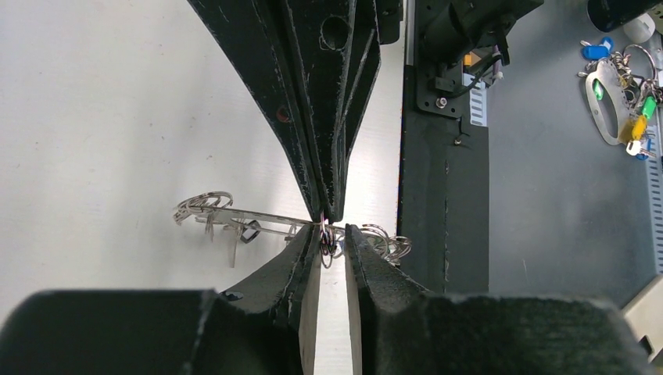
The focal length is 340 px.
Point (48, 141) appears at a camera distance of 30.1 centimetres.
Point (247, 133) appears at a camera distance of 35.8 centimetres.
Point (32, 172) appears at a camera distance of 29.4 centimetres.
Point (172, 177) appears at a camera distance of 32.9 centimetres.
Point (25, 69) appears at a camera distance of 30.3 centimetres.
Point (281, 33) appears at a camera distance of 10.0 centimetres.
